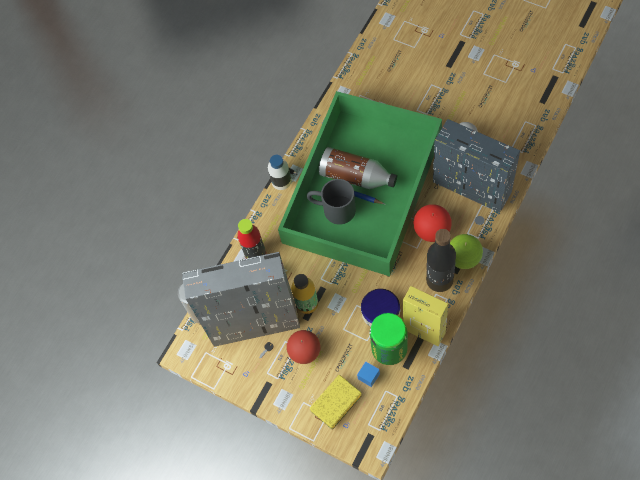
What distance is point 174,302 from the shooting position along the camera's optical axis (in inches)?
122.15

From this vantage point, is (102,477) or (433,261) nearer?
(433,261)

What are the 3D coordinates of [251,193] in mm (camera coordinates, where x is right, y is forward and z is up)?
(-234, 3247, 159)

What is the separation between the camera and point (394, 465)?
2.82 m

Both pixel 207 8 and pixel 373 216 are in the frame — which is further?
pixel 207 8

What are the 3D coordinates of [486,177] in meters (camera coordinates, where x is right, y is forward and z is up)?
(0.359, 2.053, 0.135)

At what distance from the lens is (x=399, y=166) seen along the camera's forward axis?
2.23 m

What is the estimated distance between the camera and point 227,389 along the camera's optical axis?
2042mm

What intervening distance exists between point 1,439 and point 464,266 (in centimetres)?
167.7

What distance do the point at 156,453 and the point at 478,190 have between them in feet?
4.53

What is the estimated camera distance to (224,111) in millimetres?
3395

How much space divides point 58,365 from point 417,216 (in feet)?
4.87

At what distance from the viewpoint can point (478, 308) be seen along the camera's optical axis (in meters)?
3.00

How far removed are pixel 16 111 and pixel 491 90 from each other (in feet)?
6.32

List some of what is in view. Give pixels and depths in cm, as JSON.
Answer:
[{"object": "can", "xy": [379, 304], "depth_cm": 205.6}, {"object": "sponge", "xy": [335, 401], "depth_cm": 198.6}]

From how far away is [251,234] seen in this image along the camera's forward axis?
204.5 cm

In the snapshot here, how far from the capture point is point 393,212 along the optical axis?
218.1 centimetres

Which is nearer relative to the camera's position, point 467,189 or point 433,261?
point 433,261
